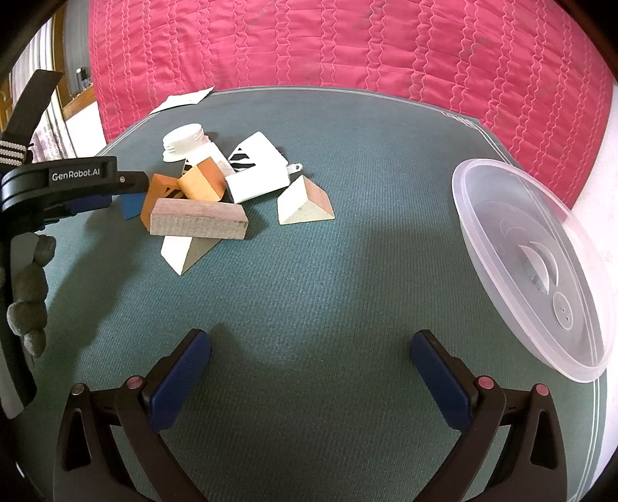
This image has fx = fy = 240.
**Give me the width of the wedge, please.**
3.6 cm

**How much distance lies between the wooden bar seen at (199, 222) and the green mat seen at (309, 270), point to point?**
7.1 cm

**Please compare the white paper and the wooden bar and say which is nearer to the camera.**
the wooden bar

